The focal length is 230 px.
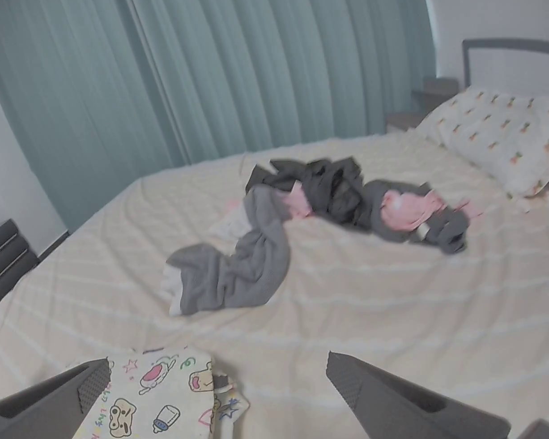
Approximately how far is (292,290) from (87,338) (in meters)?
0.415

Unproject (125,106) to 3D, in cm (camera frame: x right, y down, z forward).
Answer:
(-94.8, -79.7, 127.2)

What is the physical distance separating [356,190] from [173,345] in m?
0.452

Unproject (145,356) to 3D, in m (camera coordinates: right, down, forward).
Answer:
(-0.169, 0.188, 0.248)

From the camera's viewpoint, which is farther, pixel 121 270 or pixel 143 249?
pixel 143 249

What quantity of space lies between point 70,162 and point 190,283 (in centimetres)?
195.5

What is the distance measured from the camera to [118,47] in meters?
1.072

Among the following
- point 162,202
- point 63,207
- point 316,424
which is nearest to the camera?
point 316,424

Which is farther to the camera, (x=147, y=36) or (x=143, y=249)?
(x=147, y=36)

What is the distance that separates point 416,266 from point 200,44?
1.468m

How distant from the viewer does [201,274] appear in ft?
1.266

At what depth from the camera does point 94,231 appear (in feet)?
2.509

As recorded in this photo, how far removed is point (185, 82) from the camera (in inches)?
48.98

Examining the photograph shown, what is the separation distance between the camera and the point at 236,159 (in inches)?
46.36

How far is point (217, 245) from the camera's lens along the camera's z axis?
534mm

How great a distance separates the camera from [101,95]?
1.213 metres

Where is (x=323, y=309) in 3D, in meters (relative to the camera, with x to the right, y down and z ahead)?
(0.079, 0.135, 0.346)

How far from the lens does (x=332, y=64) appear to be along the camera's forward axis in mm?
1226

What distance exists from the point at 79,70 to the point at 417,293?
206.4 cm

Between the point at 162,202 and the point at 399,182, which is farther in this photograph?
the point at 162,202

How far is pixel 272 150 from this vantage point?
3.889 ft

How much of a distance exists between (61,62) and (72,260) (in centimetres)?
158.9

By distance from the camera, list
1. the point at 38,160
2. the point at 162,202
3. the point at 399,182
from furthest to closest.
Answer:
the point at 38,160 → the point at 162,202 → the point at 399,182
